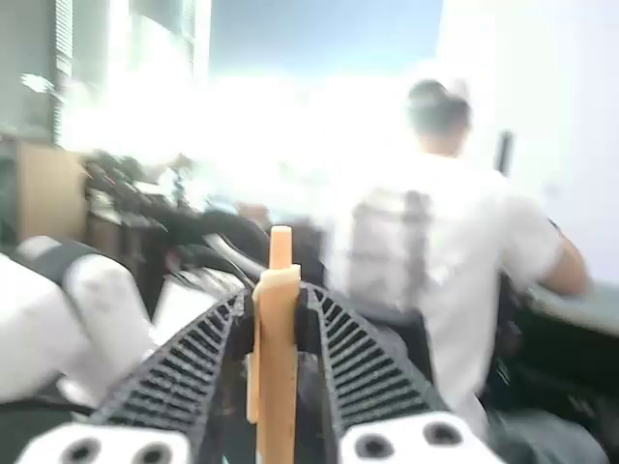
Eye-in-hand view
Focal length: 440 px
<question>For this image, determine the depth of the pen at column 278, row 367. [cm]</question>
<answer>roughly 13.3 cm</answer>
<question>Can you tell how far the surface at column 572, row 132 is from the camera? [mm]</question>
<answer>roughly 1826 mm</answer>
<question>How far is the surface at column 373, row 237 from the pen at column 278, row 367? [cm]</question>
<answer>roughly 62.7 cm</answer>
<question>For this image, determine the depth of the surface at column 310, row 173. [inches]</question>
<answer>roughly 101.3 in</answer>
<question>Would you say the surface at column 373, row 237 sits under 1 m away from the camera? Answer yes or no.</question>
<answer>yes</answer>
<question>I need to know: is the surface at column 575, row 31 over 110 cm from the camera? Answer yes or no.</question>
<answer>yes</answer>
